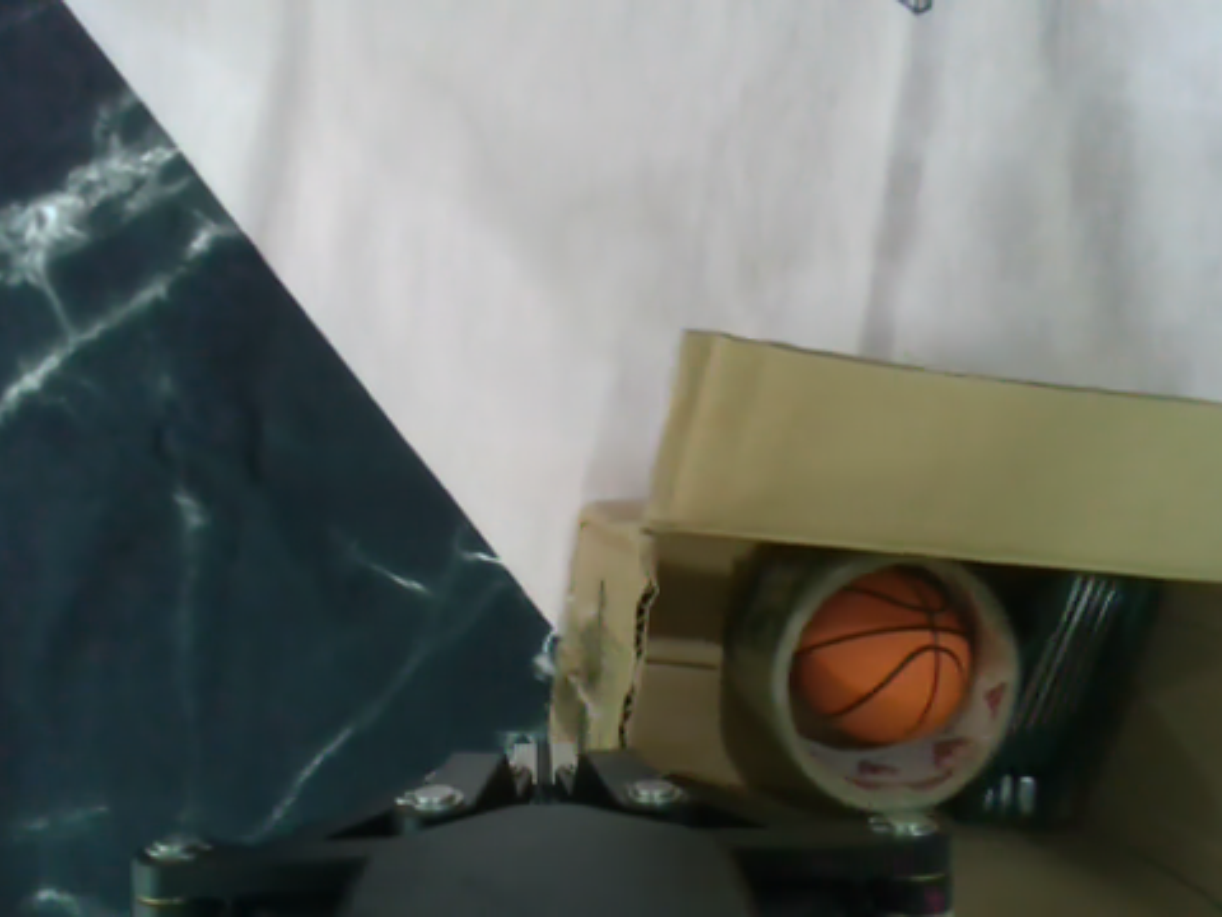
The estimated width of the small basketball is fifty-six millimetres.
In camera coordinates, the box has a depth of two hundred seventy-six millimetres.
The box located at (826, 449) lies at a distance from the small basketball located at (882, 653) of about one hundred thirty-one millimetres.
